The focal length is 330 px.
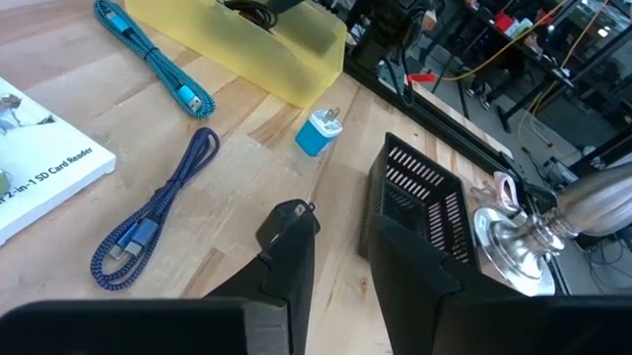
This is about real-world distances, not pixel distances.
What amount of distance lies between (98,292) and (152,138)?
13.0 cm

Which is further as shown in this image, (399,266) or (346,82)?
(346,82)

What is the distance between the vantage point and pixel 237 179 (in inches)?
11.54

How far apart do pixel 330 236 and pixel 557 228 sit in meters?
0.252

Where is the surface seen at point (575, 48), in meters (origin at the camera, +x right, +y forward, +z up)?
(2.740, 3.463, 1.361)

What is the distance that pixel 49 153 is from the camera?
206 mm

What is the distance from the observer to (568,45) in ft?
11.395

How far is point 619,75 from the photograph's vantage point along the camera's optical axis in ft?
10.959

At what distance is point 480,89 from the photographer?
3768 mm

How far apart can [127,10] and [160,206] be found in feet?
0.858

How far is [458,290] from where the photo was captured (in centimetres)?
6.0

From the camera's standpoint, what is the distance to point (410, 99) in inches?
22.72

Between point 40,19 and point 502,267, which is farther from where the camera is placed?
point 502,267

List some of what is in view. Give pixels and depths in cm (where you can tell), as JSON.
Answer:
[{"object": "small dark charger", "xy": [287, 220]}, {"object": "small blue plug", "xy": [320, 131], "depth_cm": 34.7}, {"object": "black basket", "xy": [420, 192], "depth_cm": 41.1}, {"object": "yellow bin", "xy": [246, 39], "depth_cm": 36.4}]

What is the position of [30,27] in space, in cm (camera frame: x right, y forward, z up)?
(-24.5, 28.2, 12.9)

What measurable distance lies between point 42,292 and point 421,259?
0.202m

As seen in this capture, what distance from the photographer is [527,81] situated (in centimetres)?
362.3

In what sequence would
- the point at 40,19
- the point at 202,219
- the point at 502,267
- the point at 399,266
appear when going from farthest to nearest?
the point at 502,267, the point at 40,19, the point at 202,219, the point at 399,266
